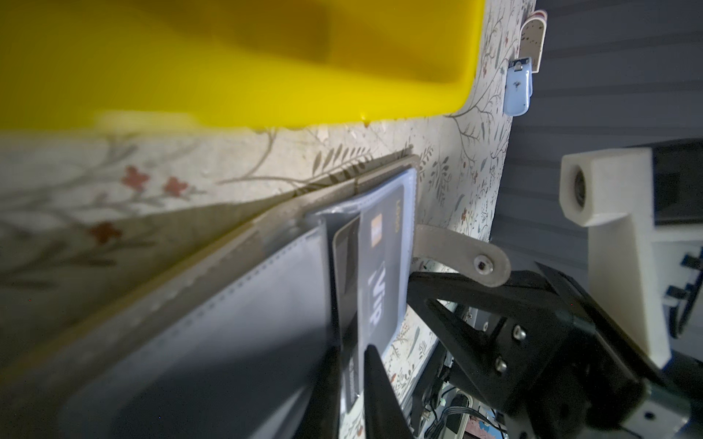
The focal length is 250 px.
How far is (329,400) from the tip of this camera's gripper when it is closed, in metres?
0.028

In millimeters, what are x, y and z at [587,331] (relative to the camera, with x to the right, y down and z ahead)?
(110, 49, 114)

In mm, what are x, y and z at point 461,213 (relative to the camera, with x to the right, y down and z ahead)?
(117, -7, 263)

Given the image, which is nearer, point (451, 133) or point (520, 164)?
point (451, 133)

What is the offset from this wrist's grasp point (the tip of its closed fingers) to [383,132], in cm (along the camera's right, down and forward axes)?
(1.5, -8.7, 1.5)

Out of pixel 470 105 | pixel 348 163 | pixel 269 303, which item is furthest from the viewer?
pixel 470 105

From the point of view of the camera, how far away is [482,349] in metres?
0.150

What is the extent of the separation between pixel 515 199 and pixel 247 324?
570mm

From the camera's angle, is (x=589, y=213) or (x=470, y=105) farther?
(x=470, y=105)

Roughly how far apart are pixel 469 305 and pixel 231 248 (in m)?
0.131

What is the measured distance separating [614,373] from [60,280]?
0.574ft

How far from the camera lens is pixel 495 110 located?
0.962 feet

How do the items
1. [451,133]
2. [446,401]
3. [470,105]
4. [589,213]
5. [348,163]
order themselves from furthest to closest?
[446,401], [470,105], [451,133], [589,213], [348,163]

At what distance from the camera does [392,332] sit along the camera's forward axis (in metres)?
0.140

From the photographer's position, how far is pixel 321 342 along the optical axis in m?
0.086

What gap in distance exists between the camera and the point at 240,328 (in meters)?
0.062

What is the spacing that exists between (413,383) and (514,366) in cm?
14.7

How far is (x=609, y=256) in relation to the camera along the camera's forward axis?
0.121 meters

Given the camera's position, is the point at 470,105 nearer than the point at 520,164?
Yes

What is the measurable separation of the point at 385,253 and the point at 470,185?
20.2 centimetres

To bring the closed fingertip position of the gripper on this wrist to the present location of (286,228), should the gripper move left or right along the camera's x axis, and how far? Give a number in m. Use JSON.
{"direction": "left", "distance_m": 0.018}

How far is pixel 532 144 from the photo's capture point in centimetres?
46.3

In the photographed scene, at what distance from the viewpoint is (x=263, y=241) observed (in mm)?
66

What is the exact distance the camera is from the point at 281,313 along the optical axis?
2.79 inches

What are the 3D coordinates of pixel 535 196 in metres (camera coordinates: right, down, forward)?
(0.358, -0.043, 0.480)

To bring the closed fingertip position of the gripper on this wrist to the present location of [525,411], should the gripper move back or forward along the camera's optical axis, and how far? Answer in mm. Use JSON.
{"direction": "forward", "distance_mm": 30}

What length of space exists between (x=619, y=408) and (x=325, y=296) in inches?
4.81
